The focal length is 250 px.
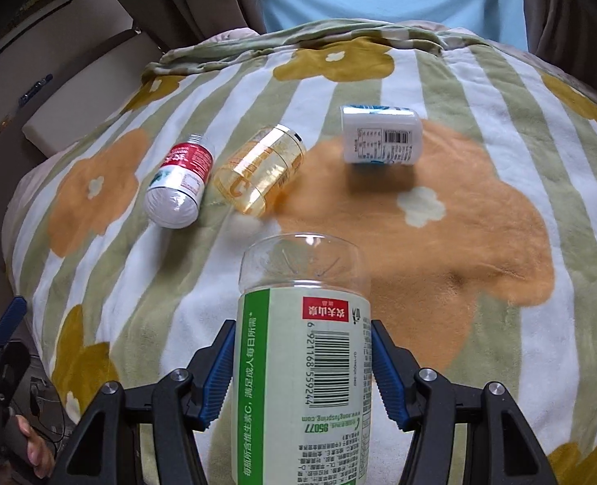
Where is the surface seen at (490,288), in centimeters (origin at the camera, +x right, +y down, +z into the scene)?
(14.6, 3.2, 14.7)

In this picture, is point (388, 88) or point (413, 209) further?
point (388, 88)

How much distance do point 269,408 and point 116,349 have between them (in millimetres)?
215

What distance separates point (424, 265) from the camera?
17.5 cm

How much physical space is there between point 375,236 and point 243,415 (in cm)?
16.7

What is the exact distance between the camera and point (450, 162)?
0.22 metres

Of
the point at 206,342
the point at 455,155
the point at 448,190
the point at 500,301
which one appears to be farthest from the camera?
the point at 455,155

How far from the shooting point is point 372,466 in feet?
0.35

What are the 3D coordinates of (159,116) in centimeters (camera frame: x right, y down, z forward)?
(-30.4, -28.3, 44.2)

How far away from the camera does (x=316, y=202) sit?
23.6 centimetres

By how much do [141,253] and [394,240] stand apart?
286 millimetres

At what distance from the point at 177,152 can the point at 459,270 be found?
31.0cm

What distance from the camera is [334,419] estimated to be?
0.07m

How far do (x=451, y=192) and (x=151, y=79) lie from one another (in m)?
0.87

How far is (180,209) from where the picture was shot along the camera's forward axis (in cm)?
23.7

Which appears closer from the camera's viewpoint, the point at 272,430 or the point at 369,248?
the point at 272,430

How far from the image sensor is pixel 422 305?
0.16 metres

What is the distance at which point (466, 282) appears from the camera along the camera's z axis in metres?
0.16

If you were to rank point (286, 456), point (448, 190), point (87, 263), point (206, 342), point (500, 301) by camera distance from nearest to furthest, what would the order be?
1. point (286, 456)
2. point (500, 301)
3. point (206, 342)
4. point (448, 190)
5. point (87, 263)

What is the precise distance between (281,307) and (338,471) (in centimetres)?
6.7

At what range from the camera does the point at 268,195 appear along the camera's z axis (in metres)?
0.22

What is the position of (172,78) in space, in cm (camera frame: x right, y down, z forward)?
(-37.3, -49.5, 56.1)

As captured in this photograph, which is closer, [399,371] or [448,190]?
[399,371]
